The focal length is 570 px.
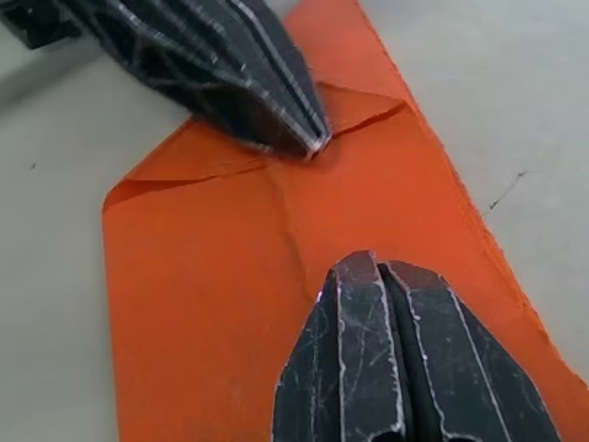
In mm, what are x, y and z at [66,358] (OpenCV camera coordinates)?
(-39, 23, 101)

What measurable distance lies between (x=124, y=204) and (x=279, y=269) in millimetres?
35

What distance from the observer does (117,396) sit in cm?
9.7

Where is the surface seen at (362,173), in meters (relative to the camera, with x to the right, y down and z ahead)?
(0.014, -0.010, 0.119)

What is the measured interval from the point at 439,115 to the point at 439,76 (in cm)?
1.4

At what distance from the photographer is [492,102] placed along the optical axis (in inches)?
5.08

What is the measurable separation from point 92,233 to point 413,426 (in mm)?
80

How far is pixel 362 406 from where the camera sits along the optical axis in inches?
2.40

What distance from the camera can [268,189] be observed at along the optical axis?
0.383 ft

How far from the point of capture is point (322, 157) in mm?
121

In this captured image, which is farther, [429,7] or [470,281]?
[429,7]

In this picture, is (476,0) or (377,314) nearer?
(377,314)

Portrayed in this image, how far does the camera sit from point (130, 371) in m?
0.100

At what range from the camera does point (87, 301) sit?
0.108m

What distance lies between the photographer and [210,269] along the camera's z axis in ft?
0.372

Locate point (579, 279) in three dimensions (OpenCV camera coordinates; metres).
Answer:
(0.053, 0.011, 0.101)

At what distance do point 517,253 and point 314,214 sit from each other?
4.0cm

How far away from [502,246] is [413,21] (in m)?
0.072

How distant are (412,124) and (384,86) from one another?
0.013m

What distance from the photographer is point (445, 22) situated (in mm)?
148

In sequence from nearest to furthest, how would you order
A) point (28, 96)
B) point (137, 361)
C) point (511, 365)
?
1. point (511, 365)
2. point (137, 361)
3. point (28, 96)

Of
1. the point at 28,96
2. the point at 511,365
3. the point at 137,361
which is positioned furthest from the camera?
the point at 28,96
